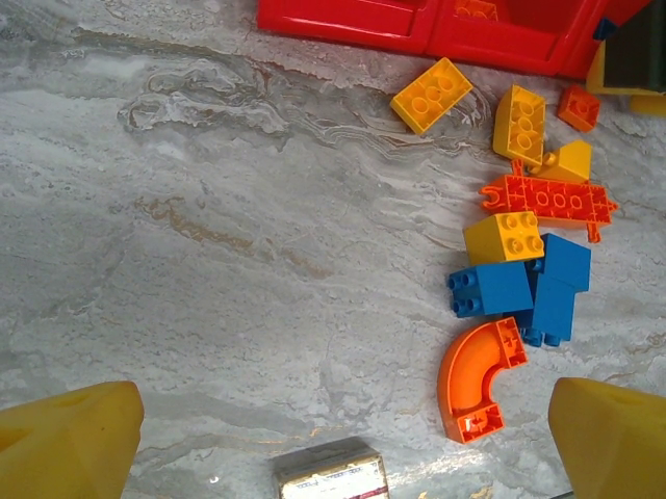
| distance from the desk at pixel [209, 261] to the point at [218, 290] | 0.7 inches |
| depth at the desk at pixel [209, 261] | 9.6 inches |
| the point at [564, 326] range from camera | 10.6 inches |
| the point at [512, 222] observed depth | 10.4 inches |
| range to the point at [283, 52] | 11.5 inches |
